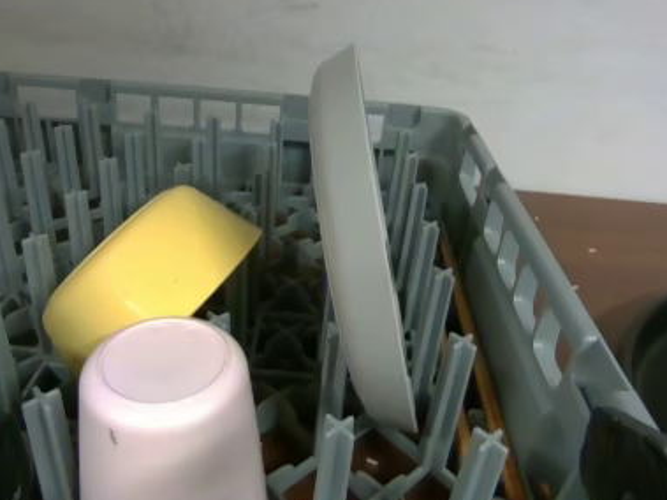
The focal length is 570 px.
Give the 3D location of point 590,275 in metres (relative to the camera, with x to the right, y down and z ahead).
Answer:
(0.214, 0.021, 0.487)

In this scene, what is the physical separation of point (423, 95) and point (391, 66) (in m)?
0.045

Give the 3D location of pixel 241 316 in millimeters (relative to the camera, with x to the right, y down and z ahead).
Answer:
(-59, 42, 365)

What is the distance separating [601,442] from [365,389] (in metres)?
0.138

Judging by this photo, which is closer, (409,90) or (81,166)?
(81,166)

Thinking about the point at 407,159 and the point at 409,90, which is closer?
the point at 407,159

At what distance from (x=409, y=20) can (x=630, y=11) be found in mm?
207

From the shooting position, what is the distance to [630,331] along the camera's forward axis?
1.276 ft

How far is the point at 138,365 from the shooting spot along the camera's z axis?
194 millimetres

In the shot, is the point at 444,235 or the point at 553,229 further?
the point at 553,229

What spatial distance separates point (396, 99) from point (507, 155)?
135mm

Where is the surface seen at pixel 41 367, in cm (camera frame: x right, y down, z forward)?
(-16.4, 6.5, 31.3)

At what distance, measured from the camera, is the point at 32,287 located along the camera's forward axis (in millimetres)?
305

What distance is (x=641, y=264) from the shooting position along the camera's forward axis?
20.24 inches

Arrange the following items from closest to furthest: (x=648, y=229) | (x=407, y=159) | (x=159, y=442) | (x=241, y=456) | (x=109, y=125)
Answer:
(x=159, y=442) → (x=241, y=456) → (x=407, y=159) → (x=109, y=125) → (x=648, y=229)

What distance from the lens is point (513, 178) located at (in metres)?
0.628

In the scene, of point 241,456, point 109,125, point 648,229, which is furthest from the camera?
point 648,229

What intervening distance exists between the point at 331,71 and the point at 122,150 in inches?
13.10

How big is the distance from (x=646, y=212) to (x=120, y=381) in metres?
0.591

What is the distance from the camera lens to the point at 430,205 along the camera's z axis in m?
0.507

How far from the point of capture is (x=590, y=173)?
62.3cm

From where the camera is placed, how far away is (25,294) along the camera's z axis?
0.371 metres

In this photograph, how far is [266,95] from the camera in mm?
514
